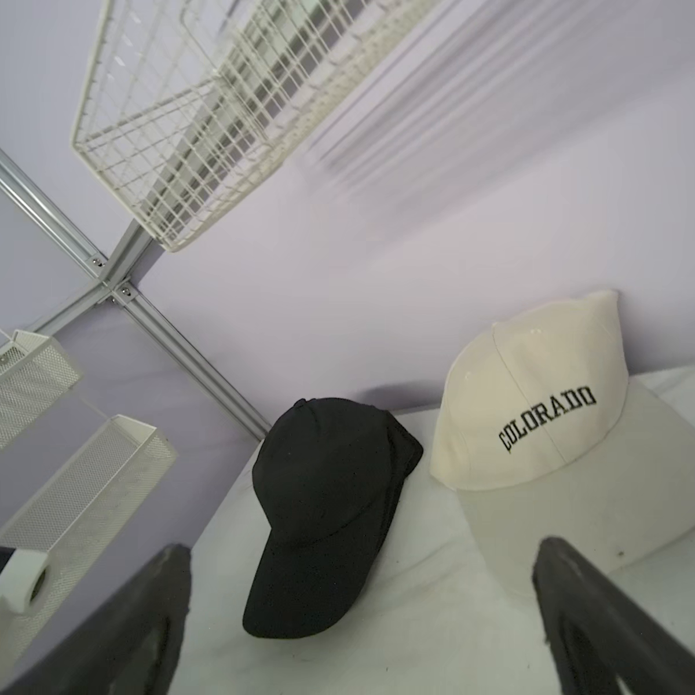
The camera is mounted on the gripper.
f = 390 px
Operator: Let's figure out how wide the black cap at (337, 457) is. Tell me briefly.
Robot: About 5.7in across.
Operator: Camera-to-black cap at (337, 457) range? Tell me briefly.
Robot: 15.2in, roughly.
